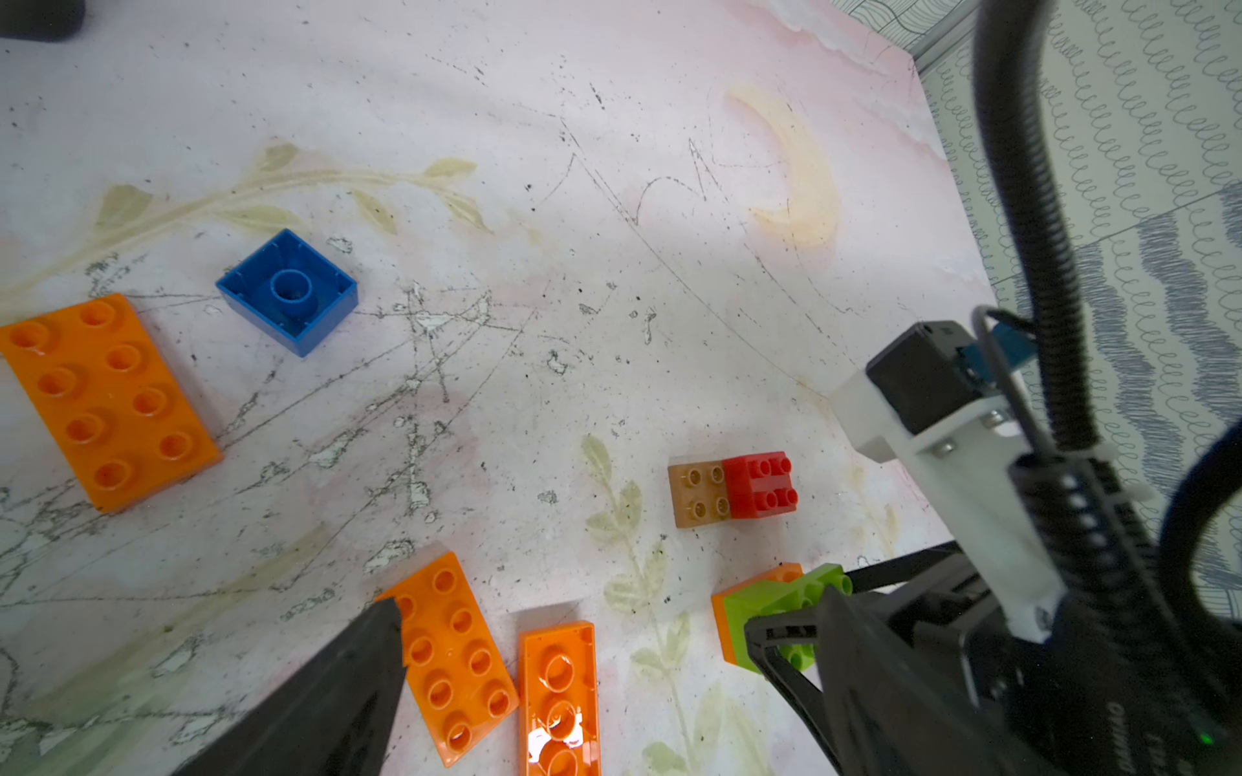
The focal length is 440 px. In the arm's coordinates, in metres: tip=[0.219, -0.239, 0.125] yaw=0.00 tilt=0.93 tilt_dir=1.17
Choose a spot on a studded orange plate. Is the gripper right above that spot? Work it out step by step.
Studded orange plate: pixel (459, 680)
Where the gripper would land: (491, 590)
Gap right in the image ≈ -0.011 m
Gap up in the image ≈ -0.028 m
Image right, in the arm's axes = (cos(yaw), sin(yaw)) = (cos(0.00), sin(0.00)) = (1.000, 0.000)
Image up, in the arm's axes = (-sin(yaw), cos(yaw)) = (0.000, 1.000)
Move = gap right × image right + gap up × image up = -0.011 × (1.000, 0.000) + (-0.028) × (0.000, 1.000) = (-0.011, -0.028) m
New position = tip + move = (0.219, -0.239) + (-0.011, -0.028) = (0.208, -0.267) m
Length of the move = √((-0.011)² + (-0.028)²) = 0.030 m
Lined up (within 0.02 m)? 0.030 ≥ 0.02, so no
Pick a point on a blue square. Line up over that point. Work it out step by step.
Blue square: pixel (286, 289)
Where the gripper would land: (491, 590)
Gap right in the image ≈ -0.093 m
Gap up in the image ≈ 0.104 m
Image right, in the arm's axes = (cos(yaw), sin(yaw)) = (cos(0.00), sin(0.00)) = (1.000, 0.000)
Image up, in the arm's axes = (-sin(yaw), cos(yaw)) = (0.000, 1.000)
Move = gap right × image right + gap up × image up = -0.093 × (1.000, 0.000) + 0.104 × (0.000, 1.000) = (-0.093, 0.104) m
New position = tip + move = (0.219, -0.239) + (-0.093, 0.104) = (0.126, -0.135) m
Length of the move = √((-0.093)² + 0.104²) = 0.140 m
Lined up before moving (within 0.02 m)? 0.140 ≥ 0.02, so no
